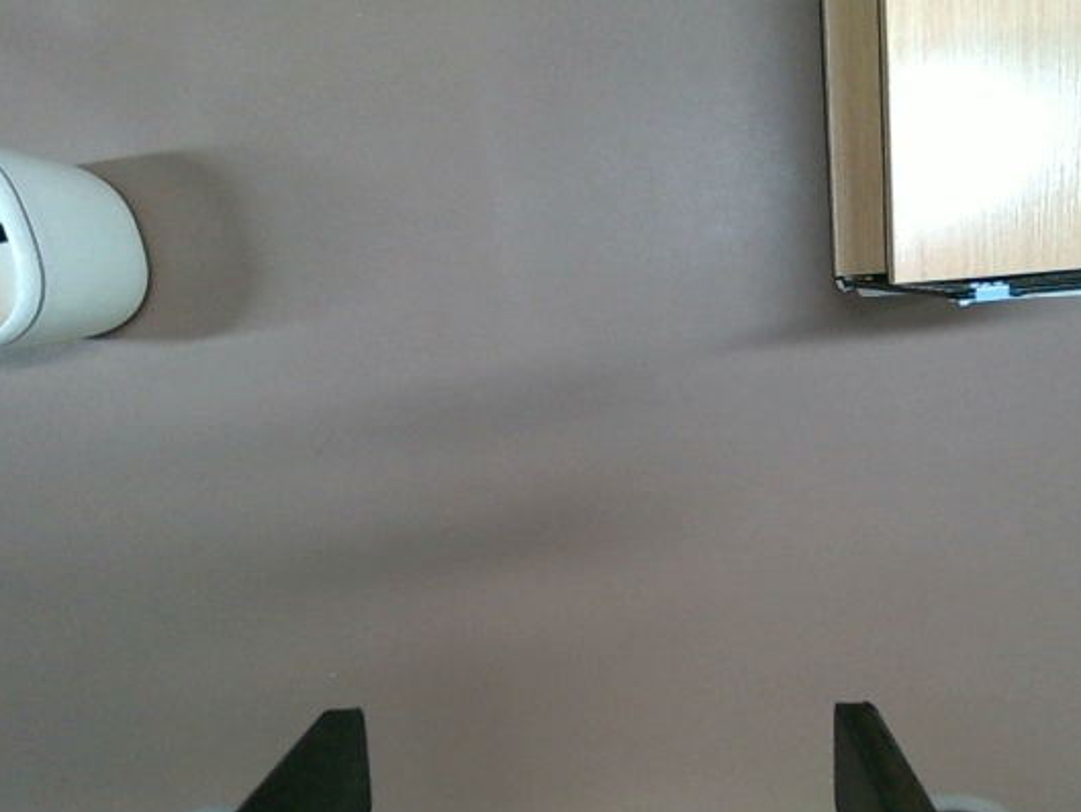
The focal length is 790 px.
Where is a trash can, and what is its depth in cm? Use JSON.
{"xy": [62, 250], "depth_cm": 50.1}
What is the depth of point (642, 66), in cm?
57.6
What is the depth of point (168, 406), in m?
0.624
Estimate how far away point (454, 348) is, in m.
0.616
